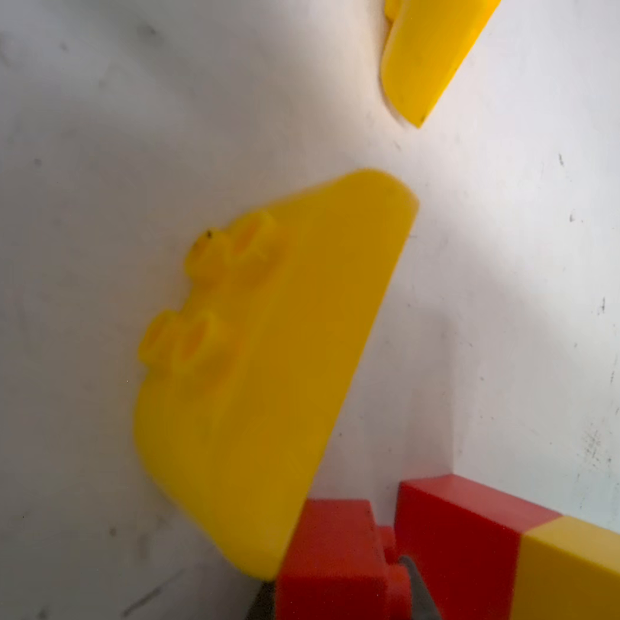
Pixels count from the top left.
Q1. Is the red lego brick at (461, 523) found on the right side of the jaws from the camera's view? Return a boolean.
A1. True

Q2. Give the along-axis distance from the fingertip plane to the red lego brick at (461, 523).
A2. ~0.6 inches

